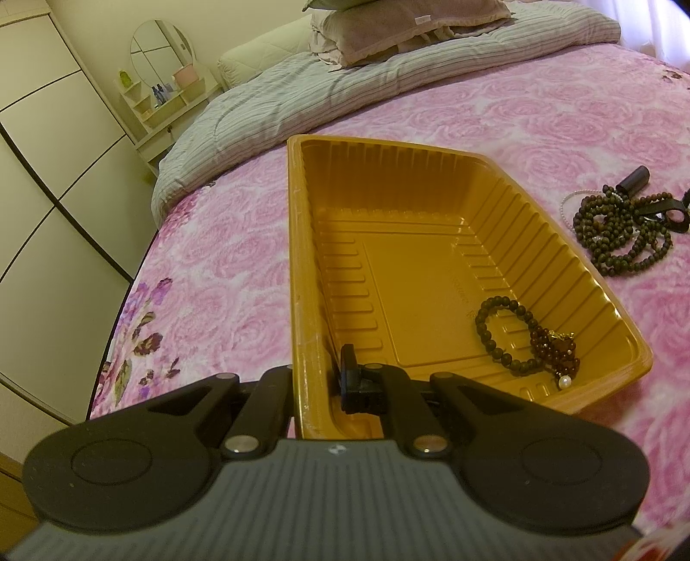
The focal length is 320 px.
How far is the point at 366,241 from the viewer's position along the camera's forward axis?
10.76 inches

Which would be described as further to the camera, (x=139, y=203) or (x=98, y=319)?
(x=139, y=203)

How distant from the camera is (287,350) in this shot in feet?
0.985

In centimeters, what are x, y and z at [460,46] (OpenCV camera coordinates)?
(28.7, -53.2, 57.0)

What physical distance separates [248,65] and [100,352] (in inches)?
66.11

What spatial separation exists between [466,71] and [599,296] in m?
0.668

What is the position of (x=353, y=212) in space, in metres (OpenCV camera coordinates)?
(0.016, -0.059, 0.302)

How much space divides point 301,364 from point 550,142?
0.465 m

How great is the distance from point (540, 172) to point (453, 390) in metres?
0.377

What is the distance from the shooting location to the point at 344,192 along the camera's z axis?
0.969 feet

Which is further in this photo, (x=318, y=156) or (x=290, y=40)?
(x=290, y=40)

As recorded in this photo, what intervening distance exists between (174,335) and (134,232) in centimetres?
159.6

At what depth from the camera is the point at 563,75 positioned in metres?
0.483

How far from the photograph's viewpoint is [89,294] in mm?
1197

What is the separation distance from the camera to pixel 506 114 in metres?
0.450

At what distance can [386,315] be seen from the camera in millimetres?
216

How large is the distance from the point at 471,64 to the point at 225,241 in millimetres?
663

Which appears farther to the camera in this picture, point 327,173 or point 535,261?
point 327,173

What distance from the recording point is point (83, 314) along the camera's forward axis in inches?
44.67

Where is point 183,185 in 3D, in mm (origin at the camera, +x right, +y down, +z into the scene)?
(-395, -227, 732)

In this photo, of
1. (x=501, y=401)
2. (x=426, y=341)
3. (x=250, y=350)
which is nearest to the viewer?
(x=501, y=401)

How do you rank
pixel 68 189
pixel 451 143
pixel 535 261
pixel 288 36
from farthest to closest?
1. pixel 288 36
2. pixel 68 189
3. pixel 451 143
4. pixel 535 261

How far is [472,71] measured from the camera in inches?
23.77
